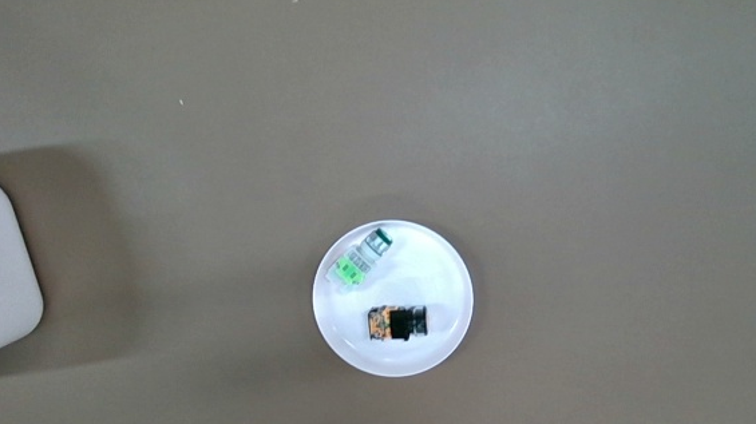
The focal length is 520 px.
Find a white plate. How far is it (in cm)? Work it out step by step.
Location: (420, 270)
Edges: (313, 298), (473, 298)
Span in pixels = 473 - 313 = 160 px
Actual span ≈ 18.4 cm
Depth = focal length * actual span / span in pixels = 520 * 18.4 / 160 = 59.8 cm
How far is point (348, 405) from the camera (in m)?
0.642
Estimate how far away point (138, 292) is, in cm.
61.5
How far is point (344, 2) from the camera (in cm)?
54.6
